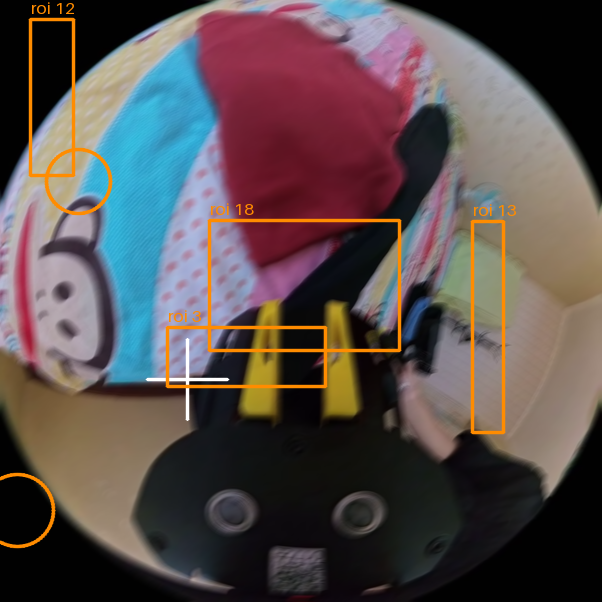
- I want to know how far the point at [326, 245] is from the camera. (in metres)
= 0.308
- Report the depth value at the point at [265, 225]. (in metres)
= 0.202
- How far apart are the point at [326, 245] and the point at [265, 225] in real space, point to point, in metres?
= 0.138
